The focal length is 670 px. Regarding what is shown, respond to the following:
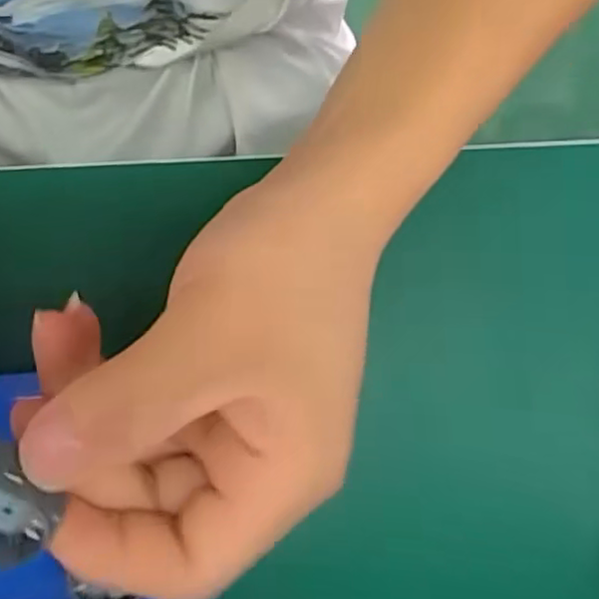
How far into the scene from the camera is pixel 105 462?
0.490 ft

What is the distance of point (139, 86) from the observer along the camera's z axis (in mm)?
345

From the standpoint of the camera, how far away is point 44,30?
284 millimetres

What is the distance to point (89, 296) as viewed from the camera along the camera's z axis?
11.76 inches

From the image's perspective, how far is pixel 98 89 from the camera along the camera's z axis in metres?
0.341

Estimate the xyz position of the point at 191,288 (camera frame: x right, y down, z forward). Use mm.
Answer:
(-28, -4, 163)

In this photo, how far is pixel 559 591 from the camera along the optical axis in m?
0.560

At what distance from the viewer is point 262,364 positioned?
16.4 centimetres

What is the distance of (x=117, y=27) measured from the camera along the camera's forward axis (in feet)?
0.975

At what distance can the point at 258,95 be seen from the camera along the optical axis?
0.365 m
